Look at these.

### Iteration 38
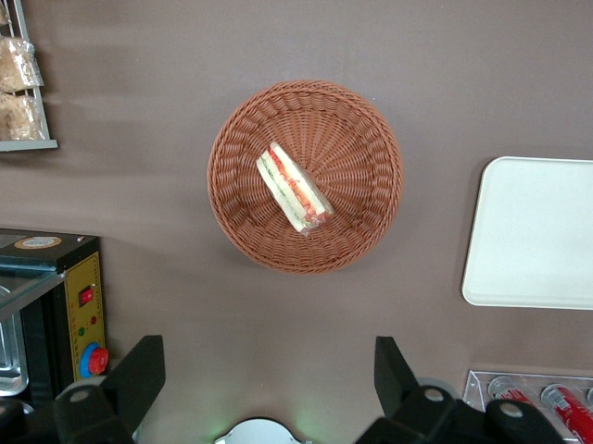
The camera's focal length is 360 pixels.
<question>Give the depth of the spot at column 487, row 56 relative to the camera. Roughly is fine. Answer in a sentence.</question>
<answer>In this image, the depth of the spot at column 487, row 56 is roughly 541 millimeters.</answer>
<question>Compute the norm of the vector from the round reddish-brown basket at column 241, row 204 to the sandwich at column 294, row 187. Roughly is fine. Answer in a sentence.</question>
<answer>The round reddish-brown basket at column 241, row 204 and the sandwich at column 294, row 187 are 127 millimeters apart.</answer>
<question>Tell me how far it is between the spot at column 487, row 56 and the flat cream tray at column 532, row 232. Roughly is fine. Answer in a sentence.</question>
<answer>The distance separating the spot at column 487, row 56 and the flat cream tray at column 532, row 232 is roughly 300 millimeters.</answer>
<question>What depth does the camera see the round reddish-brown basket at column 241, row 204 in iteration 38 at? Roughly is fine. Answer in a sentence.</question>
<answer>From the lens, the round reddish-brown basket at column 241, row 204 in iteration 38 is about 589 millimeters away.</answer>

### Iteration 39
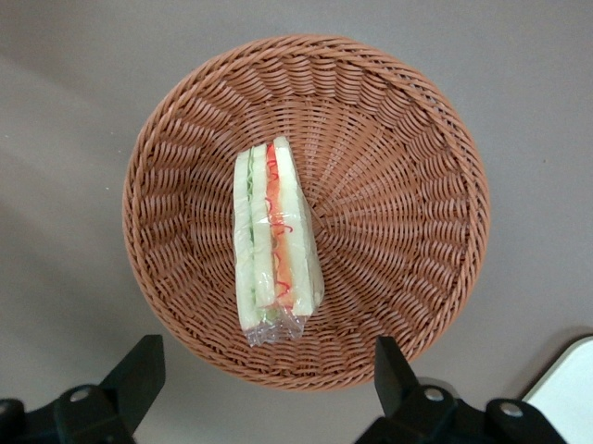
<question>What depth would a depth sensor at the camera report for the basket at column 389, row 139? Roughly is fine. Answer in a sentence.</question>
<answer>The basket at column 389, row 139 lies at roughly 307 millimeters from the camera.</answer>
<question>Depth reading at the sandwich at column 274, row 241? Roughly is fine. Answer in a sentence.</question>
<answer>The camera is separated from the sandwich at column 274, row 241 by 243 millimeters.</answer>
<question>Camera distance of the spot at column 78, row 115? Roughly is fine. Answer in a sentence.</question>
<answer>In this image, the depth of the spot at column 78, row 115 is roughly 329 millimeters.</answer>

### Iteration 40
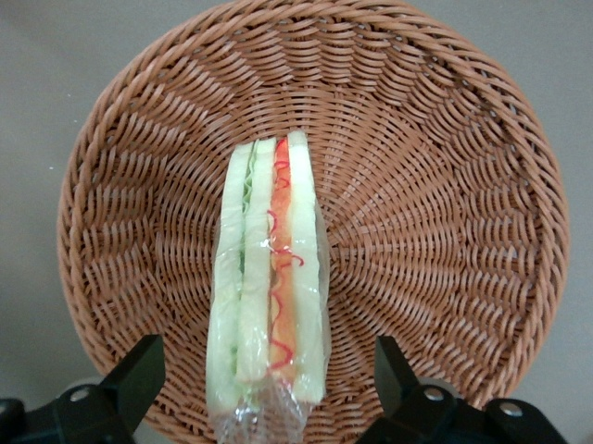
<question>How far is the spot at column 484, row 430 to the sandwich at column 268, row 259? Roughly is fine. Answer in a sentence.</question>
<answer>In the real scene, the spot at column 484, row 430 and the sandwich at column 268, row 259 are separated by 103 millimeters, point to point.</answer>
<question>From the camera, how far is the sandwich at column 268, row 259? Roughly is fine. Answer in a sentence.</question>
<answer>The photo places the sandwich at column 268, row 259 at a depth of 166 millimeters.</answer>
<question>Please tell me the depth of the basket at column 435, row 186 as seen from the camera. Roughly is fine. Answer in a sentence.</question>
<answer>Along the camera's viewing axis, the basket at column 435, row 186 is 236 millimeters out.</answer>
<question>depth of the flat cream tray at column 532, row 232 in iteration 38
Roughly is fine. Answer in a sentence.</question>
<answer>From the lens, the flat cream tray at column 532, row 232 in iteration 38 is about 613 millimeters away.</answer>
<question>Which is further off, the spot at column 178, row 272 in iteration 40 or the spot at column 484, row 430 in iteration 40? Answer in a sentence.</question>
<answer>Of the spot at column 178, row 272 in iteration 40 and the spot at column 484, row 430 in iteration 40, the one with the larger depth is the spot at column 178, row 272 in iteration 40.</answer>
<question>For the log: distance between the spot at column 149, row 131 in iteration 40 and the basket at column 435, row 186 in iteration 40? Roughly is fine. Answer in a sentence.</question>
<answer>The distance from the spot at column 149, row 131 in iteration 40 to the basket at column 435, row 186 in iteration 40 is 183 millimeters.</answer>
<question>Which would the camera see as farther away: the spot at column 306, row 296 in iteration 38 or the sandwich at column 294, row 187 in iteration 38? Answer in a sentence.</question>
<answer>Between the spot at column 306, row 296 in iteration 38 and the sandwich at column 294, row 187 in iteration 38, the object deeper in the scene is the spot at column 306, row 296 in iteration 38.</answer>
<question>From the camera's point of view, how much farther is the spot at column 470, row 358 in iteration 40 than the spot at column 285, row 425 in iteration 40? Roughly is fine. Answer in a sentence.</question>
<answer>Measured from the camera, the spot at column 470, row 358 in iteration 40 sits behind the spot at column 285, row 425 in iteration 40 by 87 millimeters.</answer>
